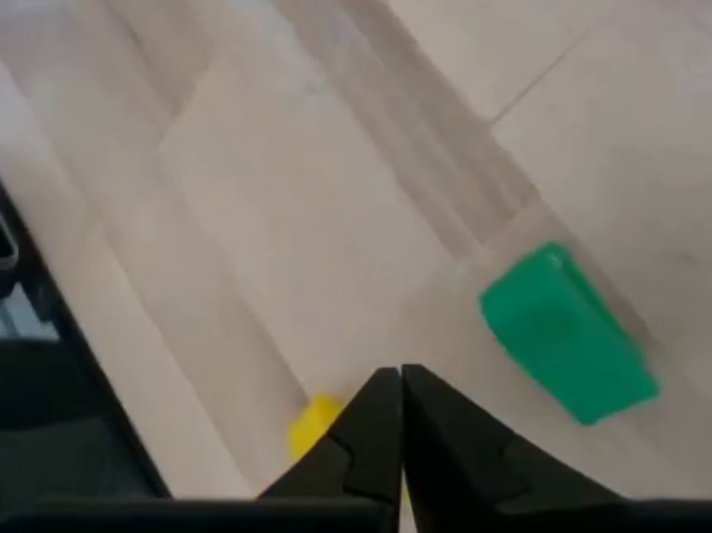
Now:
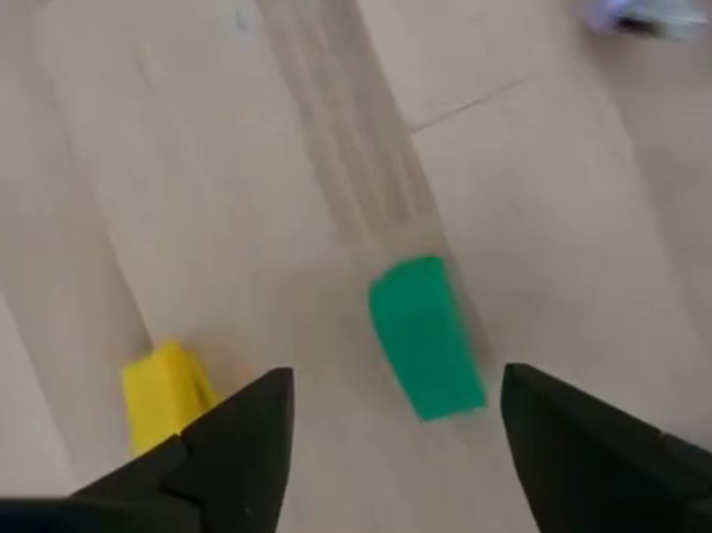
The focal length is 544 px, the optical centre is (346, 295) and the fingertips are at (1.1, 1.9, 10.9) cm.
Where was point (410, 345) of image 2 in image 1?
[539, 342]
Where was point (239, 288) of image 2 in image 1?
[370, 328]
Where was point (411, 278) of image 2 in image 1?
[522, 272]
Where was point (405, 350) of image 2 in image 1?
[536, 349]
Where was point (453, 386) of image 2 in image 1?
[612, 381]
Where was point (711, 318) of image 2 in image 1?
out of view
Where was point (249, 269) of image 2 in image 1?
[375, 308]
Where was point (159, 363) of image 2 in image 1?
[314, 412]
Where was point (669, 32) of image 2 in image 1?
out of view
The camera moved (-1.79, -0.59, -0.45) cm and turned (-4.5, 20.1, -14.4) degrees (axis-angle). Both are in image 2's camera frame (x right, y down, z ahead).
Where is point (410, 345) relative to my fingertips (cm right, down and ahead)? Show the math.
Same point in image 1: (539, 342)
Lens distortion: small
With the camera's turn undone = (539, 342) rotated by (4.5, -20.1, 14.4) degrees = (331, 318)
Parallax in x = 331 - 410 = -79 px
Pixels from centre = 331 - 346 = -15 px
Depth = (focal length × move right - pixels from centre × move ahead) / parallax = (544 × (-1.79) - (-15) × (-0.45)) / (-79) = (-973.76 - 6.75) / (-79) = -980.51 / (-79) = 12.4 cm
Right of the camera = (x - centre x) × depth / focal length = (410 - 346) × 12.4 / 544 = 1.5 cm
Down from the camera = (y - centre y) × depth / focal length = (345 - 295) × 12.4 / 544 = 1.1 cm
Offset = (right, down, depth) - fingertips = (1.5, 1.1, 12.4) - (1.1, 1.9, 10.9) = (0.4, -0.8, 1.5) cm
Would closing now pinch that exact spot? no
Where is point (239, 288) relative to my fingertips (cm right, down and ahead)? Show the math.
Same point in image 1: (370, 328)
Lens distortion: small
With the camera's turn undone = (370, 328) rotated by (4.5, -20.1, 14.4) degrees = (172, 266)
Parallax in x = 172 - 239 = -67 px
Pixels from centre = 172 - 346 = -174 px
Depth = (focal length × move right - pixels from centre × move ahead) / parallax = (544 × (-1.79) - (-174) × (-0.45)) / (-67) = (-973.76 - 78.3) / (-67) = -1052.06 / (-67) = 15.7 cm
Right of the camera = (x - centre x) × depth / focal length = (239 - 346) × 15.7 / 544 = -3.1 cm
Down from the camera = (y - centre y) × depth / focal length = (288 - 295) × 15.7 / 544 = -0.2 cm
Offset = (right, down, depth) - fingertips = (-3.1, -0.2, 15.7) - (1.1, 1.9, 10.9) = (-4.2, -2.1, 4.8) cm
Would closing now pinch that exact spot? no
